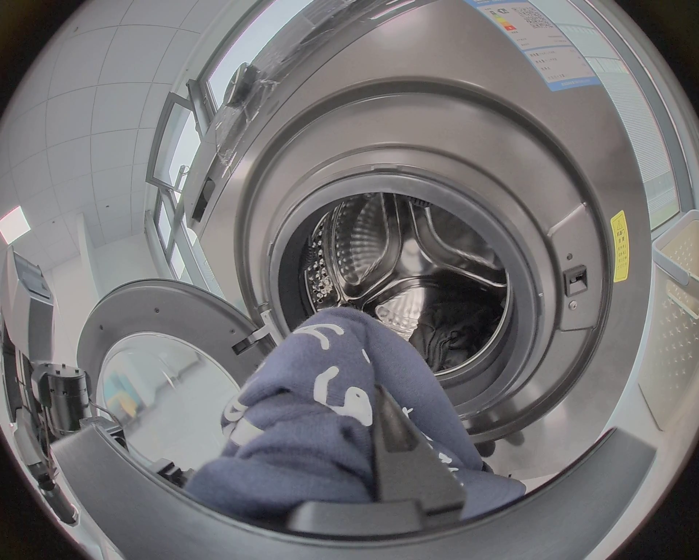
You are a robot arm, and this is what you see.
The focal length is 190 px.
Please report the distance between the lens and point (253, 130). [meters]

0.165m.

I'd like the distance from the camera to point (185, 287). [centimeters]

24.8cm.

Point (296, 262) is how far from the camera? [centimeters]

25.6cm.

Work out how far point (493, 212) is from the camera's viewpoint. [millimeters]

111mm.

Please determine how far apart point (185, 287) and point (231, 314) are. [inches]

3.6in.

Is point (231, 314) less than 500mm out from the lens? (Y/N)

Y.

